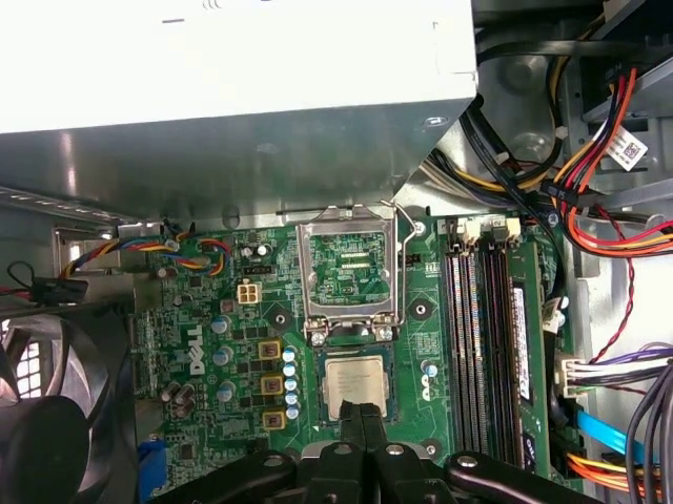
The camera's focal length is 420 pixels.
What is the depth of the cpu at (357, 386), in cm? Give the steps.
True size ≈ 3.3 cm
Edges: (323, 389), (386, 384)
Size in pixels = √((386 − 323)² + (389 − 384)²) = 63 px
Depth = focal length × true size ÷ size in pixels = 420 × 3.3 ÷ 63 = 22.0 cm
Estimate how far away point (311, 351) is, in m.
0.222
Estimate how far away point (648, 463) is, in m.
0.162
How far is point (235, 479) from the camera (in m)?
0.097
